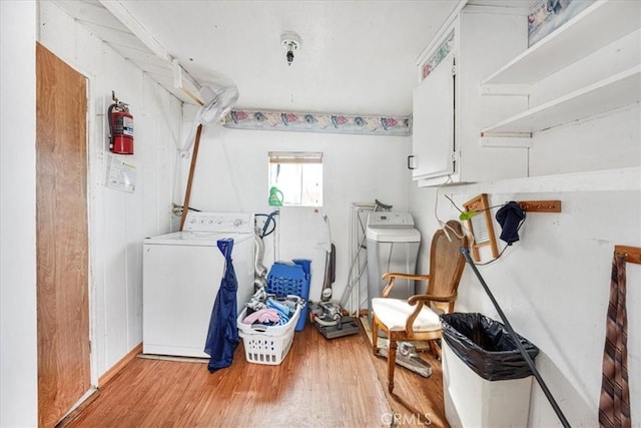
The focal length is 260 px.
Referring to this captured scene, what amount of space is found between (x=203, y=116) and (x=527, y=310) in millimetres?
2632

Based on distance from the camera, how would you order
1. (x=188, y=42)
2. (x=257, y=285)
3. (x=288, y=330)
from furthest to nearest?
(x=257, y=285), (x=288, y=330), (x=188, y=42)

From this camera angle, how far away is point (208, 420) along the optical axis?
4.83 ft

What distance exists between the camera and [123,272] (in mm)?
1917

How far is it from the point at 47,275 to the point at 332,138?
96.6 inches

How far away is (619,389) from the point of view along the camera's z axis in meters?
0.86

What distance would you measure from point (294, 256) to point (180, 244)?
120cm

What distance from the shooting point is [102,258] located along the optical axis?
1711 mm

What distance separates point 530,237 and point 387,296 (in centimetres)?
126

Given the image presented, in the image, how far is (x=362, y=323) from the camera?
2686 millimetres

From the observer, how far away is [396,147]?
2914mm

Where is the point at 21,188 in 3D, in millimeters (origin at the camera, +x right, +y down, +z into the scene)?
(-613, -51, 532)

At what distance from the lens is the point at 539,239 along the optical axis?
3.96ft

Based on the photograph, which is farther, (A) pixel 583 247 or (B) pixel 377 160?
(B) pixel 377 160

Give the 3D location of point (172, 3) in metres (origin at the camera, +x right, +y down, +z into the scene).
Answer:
(-0.77, -1.09, 1.35)

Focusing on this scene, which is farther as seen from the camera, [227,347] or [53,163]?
[227,347]

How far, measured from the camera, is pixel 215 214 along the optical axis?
103 inches

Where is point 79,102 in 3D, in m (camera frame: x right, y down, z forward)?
(-1.40, -0.64, 1.50)

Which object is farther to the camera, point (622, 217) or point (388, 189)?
point (388, 189)

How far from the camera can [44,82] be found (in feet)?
4.14

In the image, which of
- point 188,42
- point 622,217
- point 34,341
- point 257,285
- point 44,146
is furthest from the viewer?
point 257,285

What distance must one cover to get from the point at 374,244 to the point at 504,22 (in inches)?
68.4

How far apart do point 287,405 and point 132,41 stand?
2468mm
